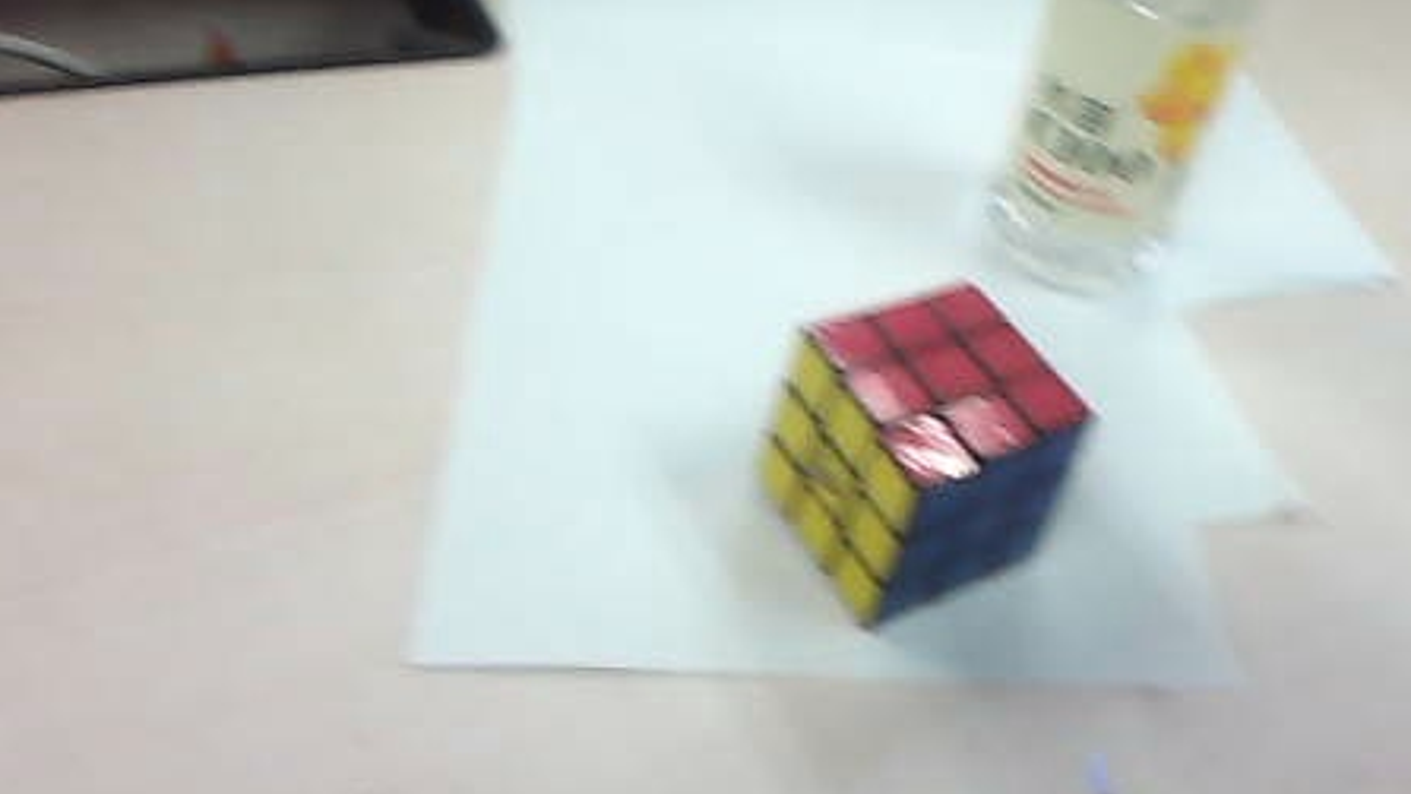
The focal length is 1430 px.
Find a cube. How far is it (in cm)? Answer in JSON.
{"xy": [922, 444], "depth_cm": 34.2}
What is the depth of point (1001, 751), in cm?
35.0
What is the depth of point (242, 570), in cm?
34.6
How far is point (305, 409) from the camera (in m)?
0.39
